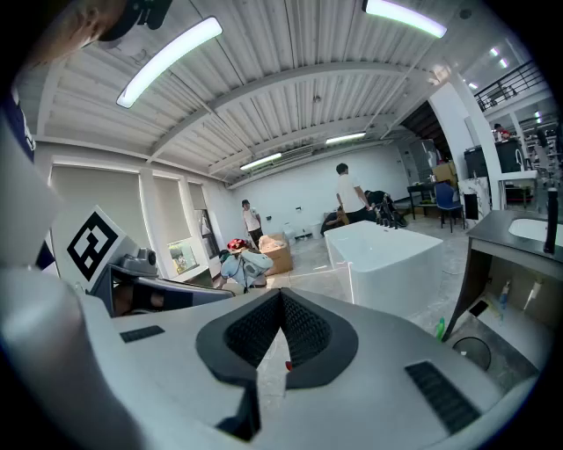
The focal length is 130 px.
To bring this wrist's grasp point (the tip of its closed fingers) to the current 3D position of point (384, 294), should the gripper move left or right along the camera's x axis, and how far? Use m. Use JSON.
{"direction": "right", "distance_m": 0.707}

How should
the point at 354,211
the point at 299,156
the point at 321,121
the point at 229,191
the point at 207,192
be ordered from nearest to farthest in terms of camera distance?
the point at 354,211 → the point at 321,121 → the point at 207,192 → the point at 299,156 → the point at 229,191

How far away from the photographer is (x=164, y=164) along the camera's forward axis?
6.944 ft

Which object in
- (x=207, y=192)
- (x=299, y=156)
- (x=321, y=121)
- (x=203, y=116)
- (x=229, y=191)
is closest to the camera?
(x=203, y=116)

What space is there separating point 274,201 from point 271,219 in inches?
25.75

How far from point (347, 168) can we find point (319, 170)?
7.471ft

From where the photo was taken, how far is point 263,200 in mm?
4830

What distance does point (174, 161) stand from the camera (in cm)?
218.3

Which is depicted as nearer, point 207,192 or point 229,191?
point 207,192

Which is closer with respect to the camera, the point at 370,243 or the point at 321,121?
the point at 370,243

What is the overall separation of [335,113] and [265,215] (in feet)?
12.52

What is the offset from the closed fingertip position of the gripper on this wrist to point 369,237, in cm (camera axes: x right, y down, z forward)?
(130.9, 16.5, 162.2)

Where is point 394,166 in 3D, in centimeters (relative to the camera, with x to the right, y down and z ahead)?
(426.9, -212.9, 386.5)

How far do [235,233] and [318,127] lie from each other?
4.02 metres

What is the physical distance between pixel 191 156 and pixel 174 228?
1653 mm

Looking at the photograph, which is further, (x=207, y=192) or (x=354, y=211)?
(x=207, y=192)

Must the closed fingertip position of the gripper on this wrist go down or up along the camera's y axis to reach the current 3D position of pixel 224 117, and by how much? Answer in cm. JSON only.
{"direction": "up", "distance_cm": 187.8}

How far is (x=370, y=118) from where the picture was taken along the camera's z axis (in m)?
2.55

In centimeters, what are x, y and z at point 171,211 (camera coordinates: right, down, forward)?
(-232.4, -24.4, 231.8)

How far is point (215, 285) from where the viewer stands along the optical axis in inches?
98.90

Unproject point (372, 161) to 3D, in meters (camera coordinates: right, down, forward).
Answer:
(3.332, -2.255, 4.019)

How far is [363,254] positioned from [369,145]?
13.551 ft

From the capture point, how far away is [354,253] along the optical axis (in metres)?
1.87

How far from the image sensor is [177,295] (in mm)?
106

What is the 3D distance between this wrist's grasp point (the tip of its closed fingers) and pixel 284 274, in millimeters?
2350

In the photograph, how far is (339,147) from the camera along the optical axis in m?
3.99

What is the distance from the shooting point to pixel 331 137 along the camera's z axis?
304.1 centimetres
